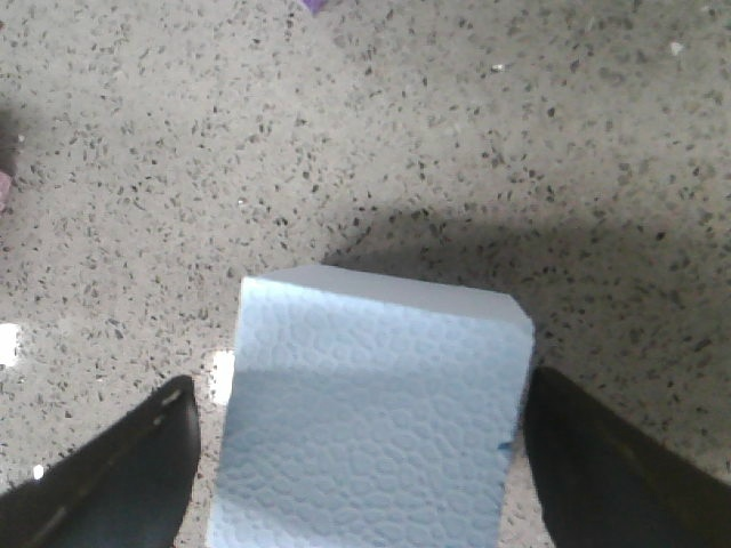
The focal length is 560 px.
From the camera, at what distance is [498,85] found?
165 millimetres

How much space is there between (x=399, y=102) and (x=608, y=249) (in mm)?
74

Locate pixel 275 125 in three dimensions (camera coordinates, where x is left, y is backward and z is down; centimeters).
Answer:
(2.7, -17.8, -4.3)

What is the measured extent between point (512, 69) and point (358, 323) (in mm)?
98

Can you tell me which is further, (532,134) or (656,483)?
(532,134)

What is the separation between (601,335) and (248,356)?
0.103m

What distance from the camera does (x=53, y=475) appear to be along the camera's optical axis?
2.95 inches

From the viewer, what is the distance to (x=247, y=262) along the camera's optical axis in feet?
0.594

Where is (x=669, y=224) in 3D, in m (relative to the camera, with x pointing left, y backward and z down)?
(-0.086, -0.158, -0.010)

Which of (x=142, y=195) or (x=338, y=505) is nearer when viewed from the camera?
(x=338, y=505)

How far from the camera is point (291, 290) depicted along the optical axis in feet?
0.369

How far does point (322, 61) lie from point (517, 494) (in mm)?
144

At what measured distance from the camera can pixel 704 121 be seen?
155 mm

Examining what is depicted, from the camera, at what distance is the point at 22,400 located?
0.198m

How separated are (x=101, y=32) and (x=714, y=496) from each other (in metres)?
0.204

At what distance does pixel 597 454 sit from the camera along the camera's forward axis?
85 mm

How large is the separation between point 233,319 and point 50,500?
11.4 cm

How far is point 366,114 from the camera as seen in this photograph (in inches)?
6.78

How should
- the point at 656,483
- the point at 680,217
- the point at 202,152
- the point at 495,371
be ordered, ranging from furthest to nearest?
1. the point at 202,152
2. the point at 680,217
3. the point at 495,371
4. the point at 656,483

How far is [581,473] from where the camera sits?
8.9cm

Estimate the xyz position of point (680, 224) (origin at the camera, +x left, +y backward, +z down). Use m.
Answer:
(-0.088, -0.157, -0.010)

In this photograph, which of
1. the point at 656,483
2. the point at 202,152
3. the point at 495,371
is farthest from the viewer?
the point at 202,152

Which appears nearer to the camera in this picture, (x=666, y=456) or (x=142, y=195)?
(x=666, y=456)
